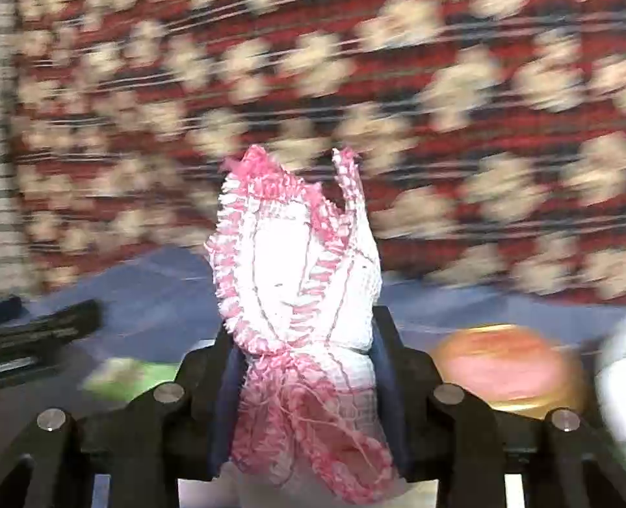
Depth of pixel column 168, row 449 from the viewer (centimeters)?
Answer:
6.7
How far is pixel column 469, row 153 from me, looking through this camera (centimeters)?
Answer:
37.4
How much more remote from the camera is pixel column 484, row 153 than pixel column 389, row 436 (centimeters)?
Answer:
28.8
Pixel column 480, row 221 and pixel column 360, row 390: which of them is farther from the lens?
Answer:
pixel column 480, row 221
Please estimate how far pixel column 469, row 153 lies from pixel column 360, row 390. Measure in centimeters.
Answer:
34.5
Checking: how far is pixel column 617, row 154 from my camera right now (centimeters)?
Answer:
30.8
